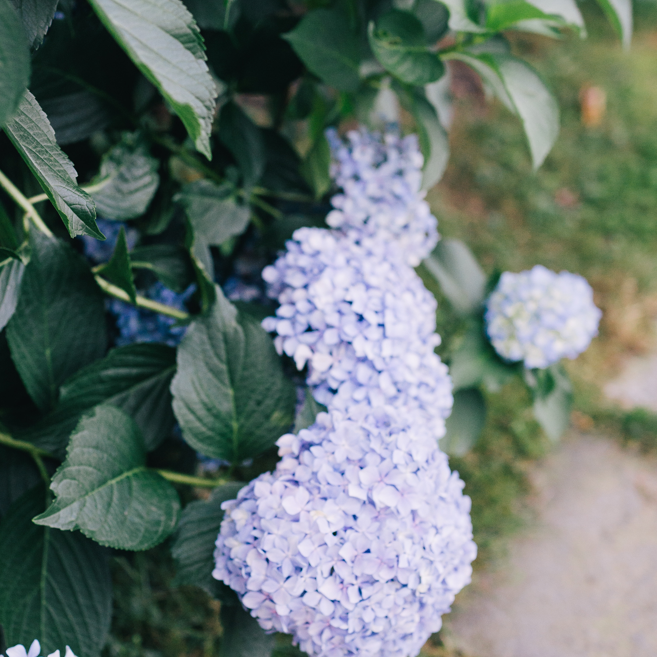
depth reading for the point at (95, 603) (millimeters) = 758
the green stem at (141, 300) depth (from camera) (millimeters) = 804
the point at (322, 366) z-depth (millimeters) = 784
sensor-to-leaf with visible midrib at (49, 582) distance (millimeters) = 748
the point at (95, 603) → the leaf with visible midrib at (49, 582) length (millimeters) = 35
the point at (129, 597)-the green leaf at (149, 31) closer to camera = green leaf at (149, 31)
direct distance the green stem at (141, 300)–the green leaf at (149, 31) (millimeters) = 280
